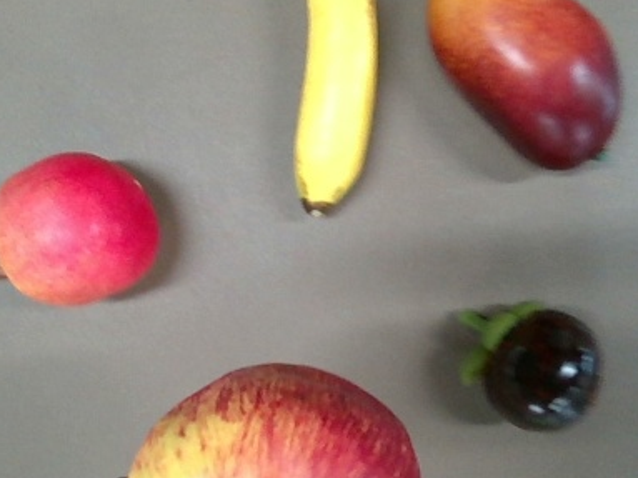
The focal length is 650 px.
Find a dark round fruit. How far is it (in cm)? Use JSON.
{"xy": [543, 368], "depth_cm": 30.4}
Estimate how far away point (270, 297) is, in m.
0.359
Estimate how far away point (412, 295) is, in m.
0.355
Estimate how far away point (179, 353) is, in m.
0.364
